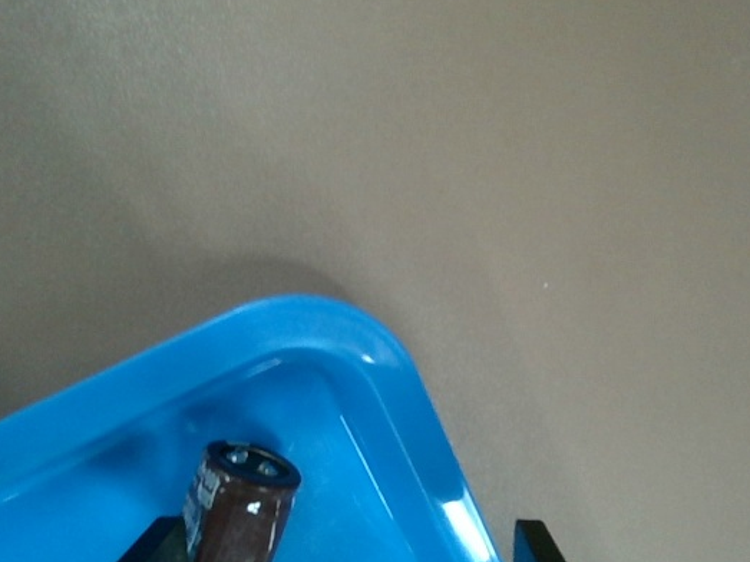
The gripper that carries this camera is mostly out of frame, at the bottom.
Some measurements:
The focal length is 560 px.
I need to line up with the brown cylindrical capacitor at [225, 559]. How far sideways? Report lengths in m. No need to be exact. Format: JSON Use signs: + is left.
Answer: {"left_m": 0.03}
